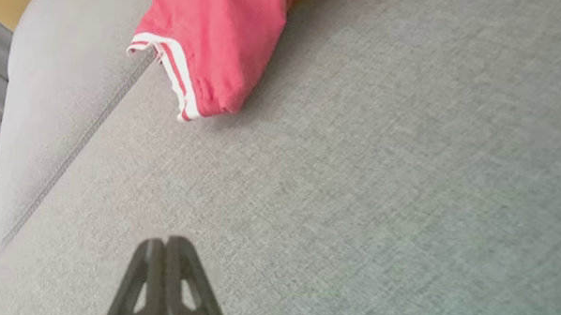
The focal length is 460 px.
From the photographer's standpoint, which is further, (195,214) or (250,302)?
(195,214)

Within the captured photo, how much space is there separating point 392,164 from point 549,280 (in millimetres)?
61

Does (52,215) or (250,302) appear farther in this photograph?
(52,215)

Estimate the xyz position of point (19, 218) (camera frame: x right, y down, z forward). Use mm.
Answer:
(-354, 80, 570)

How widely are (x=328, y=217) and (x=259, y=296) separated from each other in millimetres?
39

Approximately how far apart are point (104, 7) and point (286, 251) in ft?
2.259

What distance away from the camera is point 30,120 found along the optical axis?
0.690 meters

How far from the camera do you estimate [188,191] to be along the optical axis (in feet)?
0.779

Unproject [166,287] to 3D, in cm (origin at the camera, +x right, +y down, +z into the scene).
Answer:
(-2.0, 2.4, 8.2)

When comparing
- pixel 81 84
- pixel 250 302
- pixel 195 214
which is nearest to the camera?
pixel 250 302

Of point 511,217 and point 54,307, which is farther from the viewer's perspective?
point 54,307

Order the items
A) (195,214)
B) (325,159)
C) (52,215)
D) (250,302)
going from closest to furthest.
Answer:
1. (250,302)
2. (325,159)
3. (195,214)
4. (52,215)

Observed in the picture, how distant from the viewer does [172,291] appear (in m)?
0.080

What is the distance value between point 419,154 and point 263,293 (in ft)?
0.240

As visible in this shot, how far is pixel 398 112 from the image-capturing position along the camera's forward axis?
0.192 meters

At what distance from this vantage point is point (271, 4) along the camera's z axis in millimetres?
238

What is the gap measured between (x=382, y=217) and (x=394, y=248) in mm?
13

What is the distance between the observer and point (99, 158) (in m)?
0.344

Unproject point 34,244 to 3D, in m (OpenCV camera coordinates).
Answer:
(-0.194, 0.067, 0.332)

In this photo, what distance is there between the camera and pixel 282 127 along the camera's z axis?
0.222m

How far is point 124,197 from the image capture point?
0.275 metres

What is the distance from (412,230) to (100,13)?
0.708m

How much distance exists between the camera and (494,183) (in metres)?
0.156
